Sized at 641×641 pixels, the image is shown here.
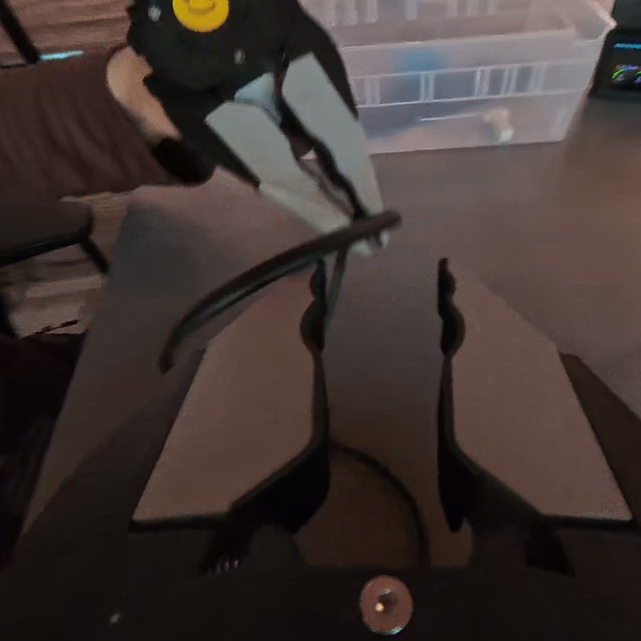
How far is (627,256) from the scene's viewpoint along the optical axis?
0.945 feet

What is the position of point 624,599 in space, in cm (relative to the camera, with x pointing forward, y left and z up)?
(5.0, -3.8, -3.4)

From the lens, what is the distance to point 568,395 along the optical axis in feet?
0.254

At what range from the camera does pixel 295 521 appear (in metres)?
0.078

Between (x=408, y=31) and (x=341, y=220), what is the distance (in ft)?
1.349

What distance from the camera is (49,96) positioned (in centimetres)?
33.6

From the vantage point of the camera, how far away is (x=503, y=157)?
38.1 cm

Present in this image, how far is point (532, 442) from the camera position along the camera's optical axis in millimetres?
70

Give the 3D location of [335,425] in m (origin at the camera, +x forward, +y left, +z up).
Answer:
(0.258, -0.013, -0.060)

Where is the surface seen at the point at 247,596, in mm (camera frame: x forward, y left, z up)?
(53, 7, -31)

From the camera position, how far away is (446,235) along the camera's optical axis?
0.334 m

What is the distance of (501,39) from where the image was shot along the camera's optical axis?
31.0cm

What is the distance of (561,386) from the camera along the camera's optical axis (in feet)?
0.261
